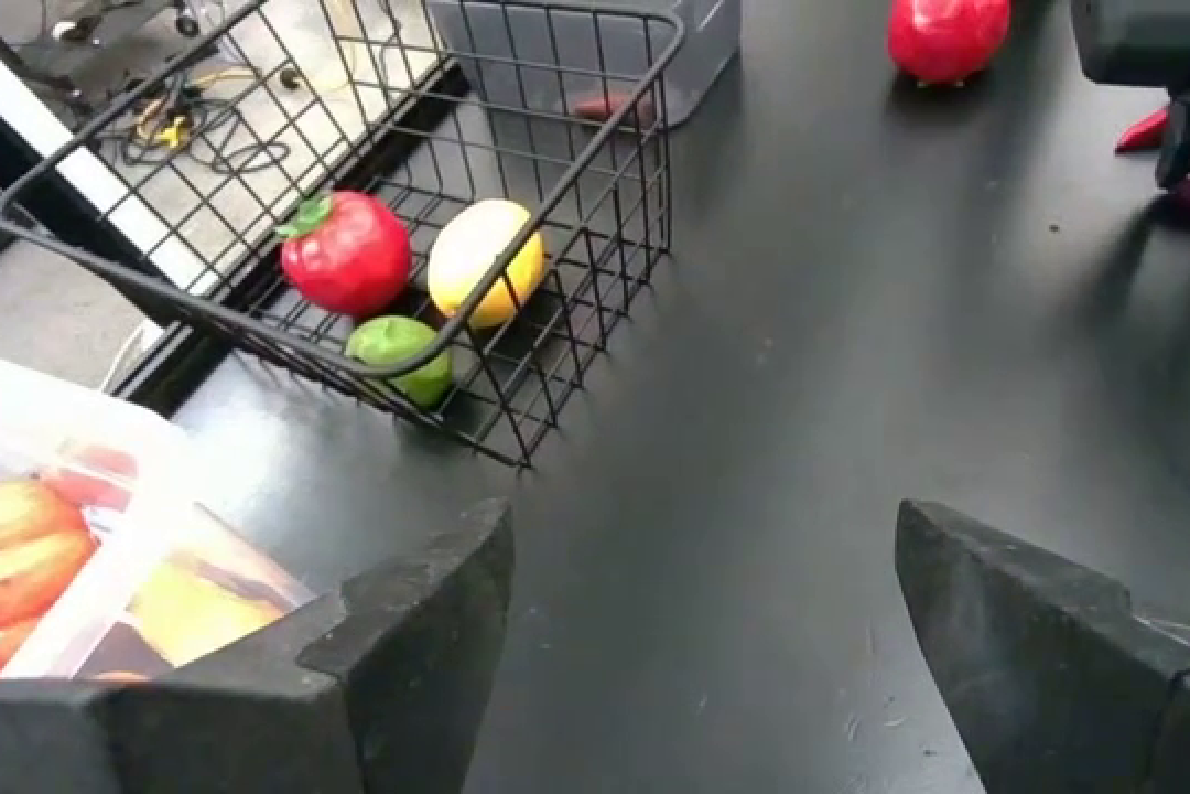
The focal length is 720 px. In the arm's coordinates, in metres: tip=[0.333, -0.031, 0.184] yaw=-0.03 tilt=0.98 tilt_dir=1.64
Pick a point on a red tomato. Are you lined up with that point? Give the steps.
Red tomato: at (344, 252)
Where the gripper would land, going straight down: (744, 753)
Gap right in the image ≈ -0.194 m
Gap up in the image ≈ 0.242 m
Image right, in the arm's axes = (cos(yaw), sin(yaw)) = (cos(-0.03), sin(-0.03)) = (1.000, -0.030)
Image up, in the arm's axes = (-sin(yaw), cos(yaw)) = (0.030, 1.000)
Move = gap right × image right + gap up × image up = -0.194 × (1.000, -0.030) + 0.242 × (0.030, 1.000) = (-0.187, 0.248) m
New position = tip + move = (0.333, -0.031) + (-0.187, 0.248) = (0.146, 0.217) m
Length of the move = √((-0.187)² + 0.248²) = 0.311 m
Lined up (within 0.02 m)? 0.311 ≥ 0.02, so no
